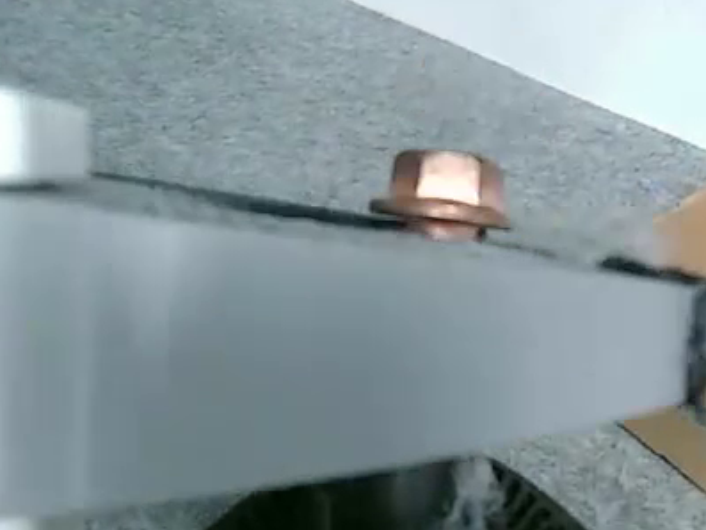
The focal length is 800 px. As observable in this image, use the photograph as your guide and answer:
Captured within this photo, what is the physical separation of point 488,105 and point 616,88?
0.270 ft

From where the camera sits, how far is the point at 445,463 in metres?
0.111

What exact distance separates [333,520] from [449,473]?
0.017 meters

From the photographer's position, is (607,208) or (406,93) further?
(406,93)

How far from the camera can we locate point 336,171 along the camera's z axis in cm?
44.5

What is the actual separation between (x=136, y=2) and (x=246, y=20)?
0.289 feet

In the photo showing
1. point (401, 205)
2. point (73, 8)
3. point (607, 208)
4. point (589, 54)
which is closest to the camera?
point (401, 205)

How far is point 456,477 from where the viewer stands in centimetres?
11.1

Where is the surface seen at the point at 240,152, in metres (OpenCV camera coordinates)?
(-0.061, -0.062, 0.460)

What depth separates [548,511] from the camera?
107 millimetres

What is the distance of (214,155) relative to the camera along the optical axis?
1.493ft

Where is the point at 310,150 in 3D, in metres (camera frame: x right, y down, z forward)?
(-0.024, -0.065, 0.465)

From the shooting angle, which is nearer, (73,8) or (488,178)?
(488,178)

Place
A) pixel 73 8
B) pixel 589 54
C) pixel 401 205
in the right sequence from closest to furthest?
pixel 401 205 < pixel 589 54 < pixel 73 8

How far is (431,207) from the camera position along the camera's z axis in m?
0.103

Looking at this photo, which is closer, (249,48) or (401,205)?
(401,205)

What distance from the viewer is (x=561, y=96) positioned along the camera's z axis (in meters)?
0.533

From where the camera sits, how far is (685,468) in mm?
260

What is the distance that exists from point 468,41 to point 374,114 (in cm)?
12.5

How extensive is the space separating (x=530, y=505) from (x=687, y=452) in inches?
6.86

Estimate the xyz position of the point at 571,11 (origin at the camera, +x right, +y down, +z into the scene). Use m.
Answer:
(0.140, -0.162, 0.513)

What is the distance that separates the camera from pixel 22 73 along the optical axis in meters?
0.536

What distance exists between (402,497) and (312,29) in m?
0.555
